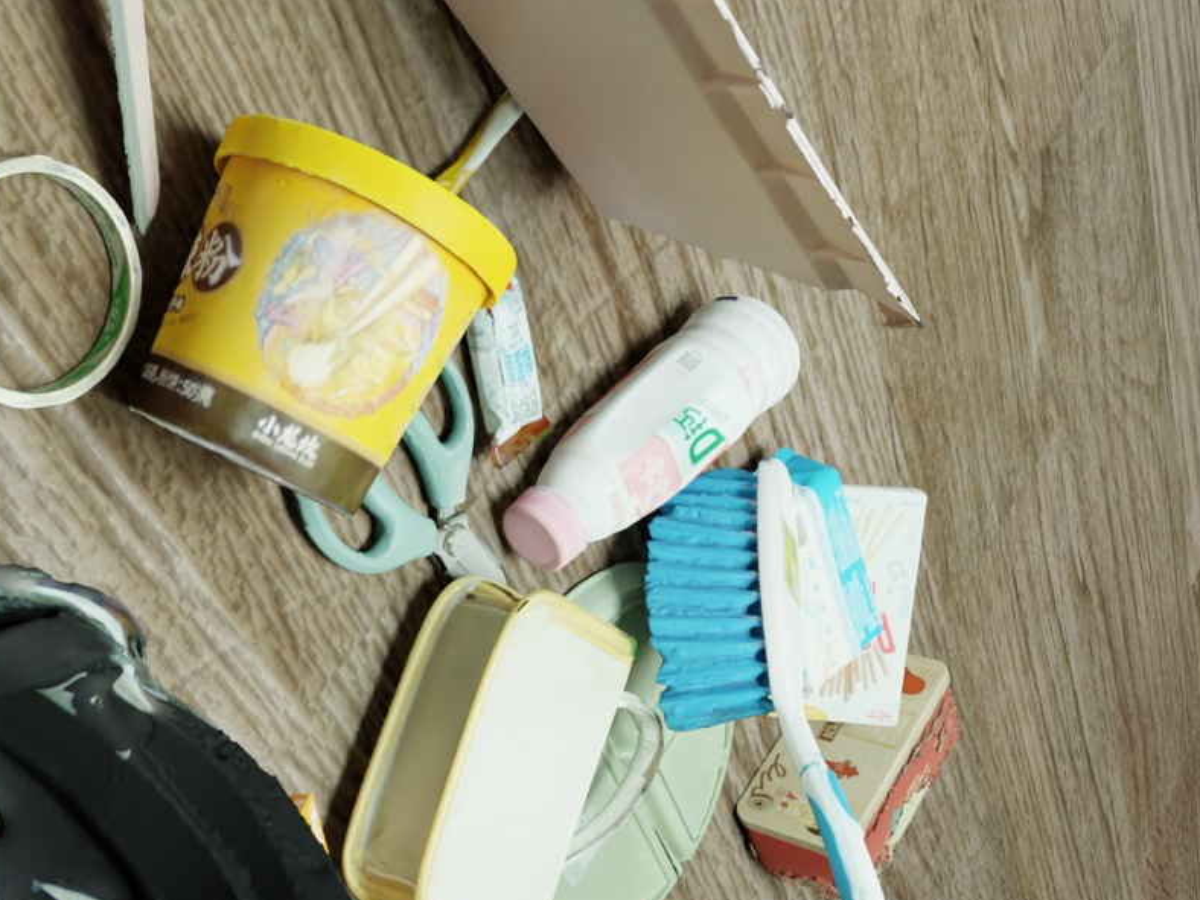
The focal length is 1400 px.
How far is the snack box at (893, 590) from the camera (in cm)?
91.0
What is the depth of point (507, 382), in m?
0.65
